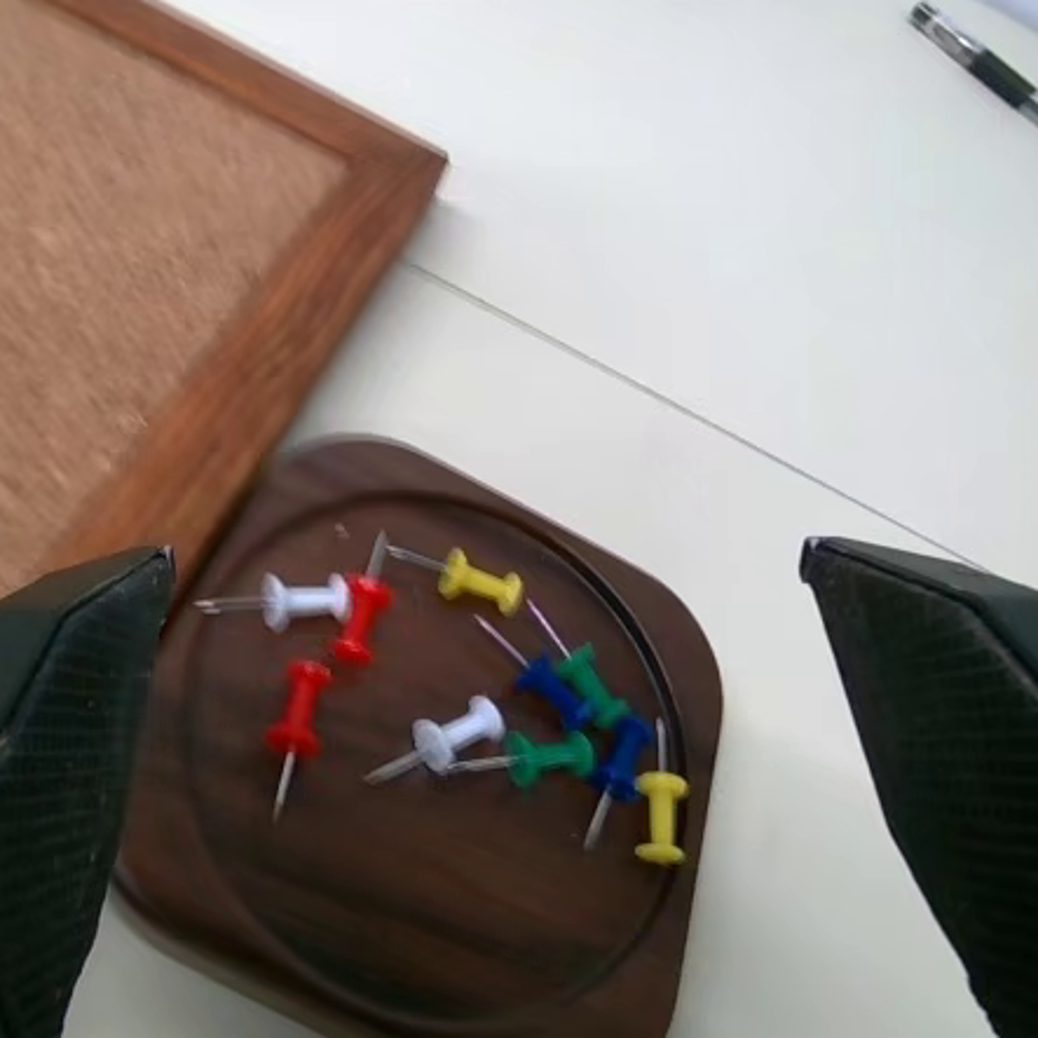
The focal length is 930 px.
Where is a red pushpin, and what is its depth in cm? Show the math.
Position in the image: (294, 736)
Edge pixels: (282, 806), (306, 662)
Size in pixels = sqrt((306 - 282)**2 + (806 - 662)**2) = 146 px
True size ~ 2.2 cm
Depth = focal length * true size / size in pixels = 930 * 2.2 / 146 = 14.0 cm
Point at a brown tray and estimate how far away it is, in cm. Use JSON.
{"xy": [444, 933], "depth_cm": 13.4}
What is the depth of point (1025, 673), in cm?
6.8
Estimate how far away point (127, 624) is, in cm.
8.6
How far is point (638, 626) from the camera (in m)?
0.17
